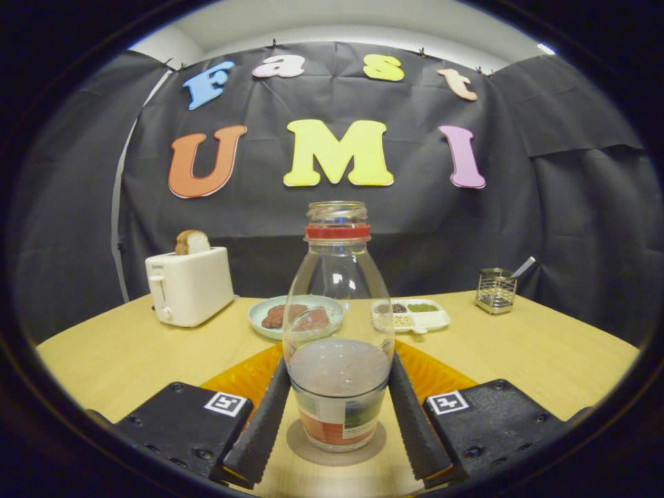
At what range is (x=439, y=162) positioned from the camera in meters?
0.680

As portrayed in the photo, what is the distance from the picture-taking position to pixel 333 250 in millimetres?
102

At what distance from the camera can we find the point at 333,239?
0.327 feet

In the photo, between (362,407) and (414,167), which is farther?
(414,167)

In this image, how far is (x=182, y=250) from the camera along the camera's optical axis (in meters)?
0.413

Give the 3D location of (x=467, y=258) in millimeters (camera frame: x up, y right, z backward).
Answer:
(-33, 472, -694)

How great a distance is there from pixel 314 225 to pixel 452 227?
2.348 feet

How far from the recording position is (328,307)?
0.312ft

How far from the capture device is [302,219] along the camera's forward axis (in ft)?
2.137

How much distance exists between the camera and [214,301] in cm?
43.6

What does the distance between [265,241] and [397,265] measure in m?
0.402

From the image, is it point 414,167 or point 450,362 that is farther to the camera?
point 414,167

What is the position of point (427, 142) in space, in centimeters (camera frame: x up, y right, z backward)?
(44.4, 34.0, -68.2)

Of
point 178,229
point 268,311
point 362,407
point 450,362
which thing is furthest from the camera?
point 178,229

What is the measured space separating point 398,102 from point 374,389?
3.220 ft

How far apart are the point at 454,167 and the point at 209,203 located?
0.851 metres

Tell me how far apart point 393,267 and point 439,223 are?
23.0 centimetres

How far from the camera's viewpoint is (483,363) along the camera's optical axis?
0.220 metres

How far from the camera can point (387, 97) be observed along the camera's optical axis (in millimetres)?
680

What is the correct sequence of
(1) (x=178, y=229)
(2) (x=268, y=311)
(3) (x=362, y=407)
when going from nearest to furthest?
(3) (x=362, y=407) < (2) (x=268, y=311) < (1) (x=178, y=229)

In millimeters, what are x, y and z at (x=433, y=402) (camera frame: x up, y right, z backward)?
(-67, 39, -61)

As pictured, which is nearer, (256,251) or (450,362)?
(450,362)

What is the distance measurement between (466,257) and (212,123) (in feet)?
3.587
